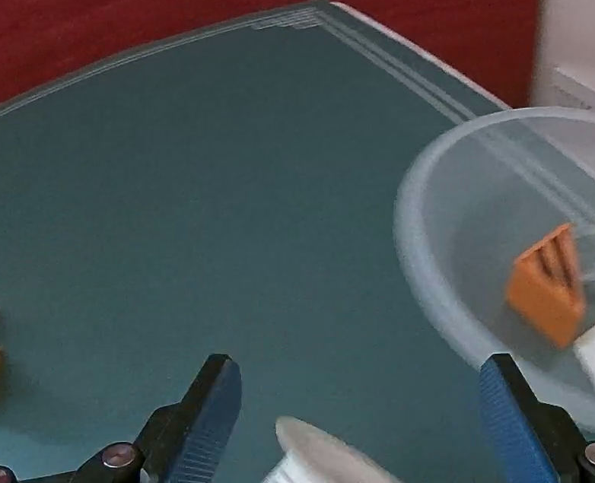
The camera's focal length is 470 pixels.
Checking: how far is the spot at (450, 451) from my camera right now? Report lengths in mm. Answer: 165 mm
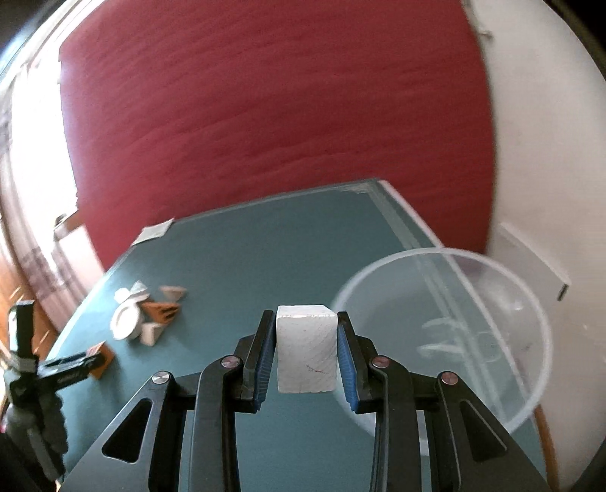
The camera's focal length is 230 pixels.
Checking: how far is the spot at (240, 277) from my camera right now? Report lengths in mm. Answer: 342 mm
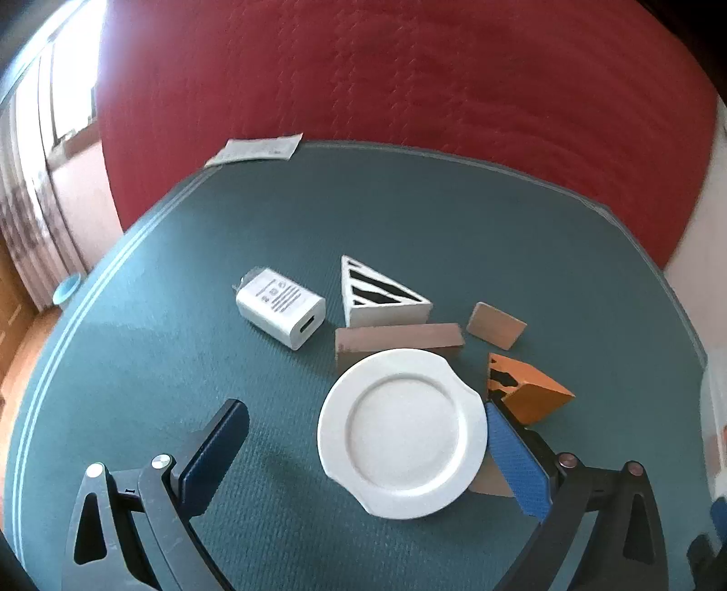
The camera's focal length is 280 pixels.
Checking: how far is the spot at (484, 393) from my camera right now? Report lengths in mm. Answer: 136 mm
